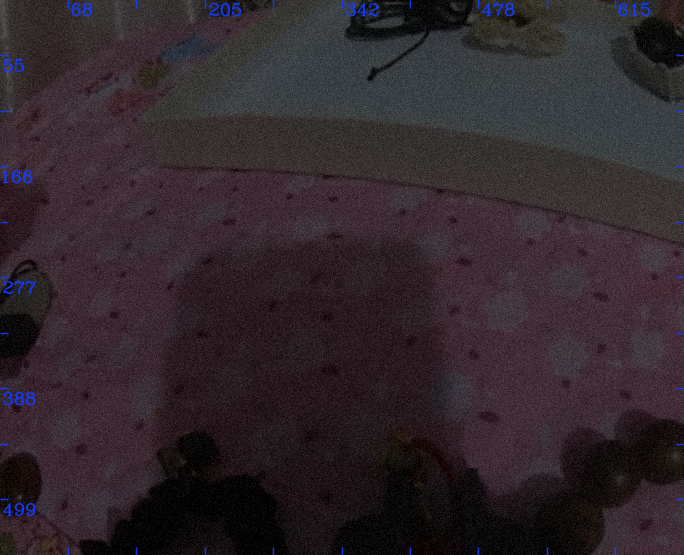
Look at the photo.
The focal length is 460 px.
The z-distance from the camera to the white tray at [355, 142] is nineteen centimetres.
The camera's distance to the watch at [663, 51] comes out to twenty-four centimetres.
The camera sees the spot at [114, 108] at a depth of thirty-one centimetres.
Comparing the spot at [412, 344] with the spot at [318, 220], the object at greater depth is the spot at [318, 220].
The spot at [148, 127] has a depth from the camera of twenty-two centimetres.
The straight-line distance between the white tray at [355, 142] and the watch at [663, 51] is twenty-five centimetres.
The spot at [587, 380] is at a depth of thirteen centimetres.
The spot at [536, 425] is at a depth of twelve centimetres.
